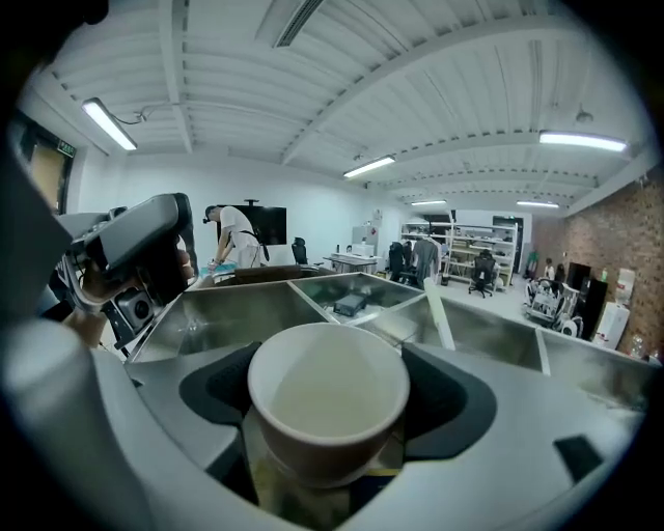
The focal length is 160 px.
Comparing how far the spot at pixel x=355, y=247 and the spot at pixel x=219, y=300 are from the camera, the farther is the spot at pixel x=355, y=247.
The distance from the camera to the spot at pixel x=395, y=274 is 233 cm.
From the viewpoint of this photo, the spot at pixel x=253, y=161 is 239 cm away.
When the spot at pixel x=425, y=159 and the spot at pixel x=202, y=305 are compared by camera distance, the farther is the spot at pixel x=425, y=159.
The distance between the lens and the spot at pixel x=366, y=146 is 228 cm.
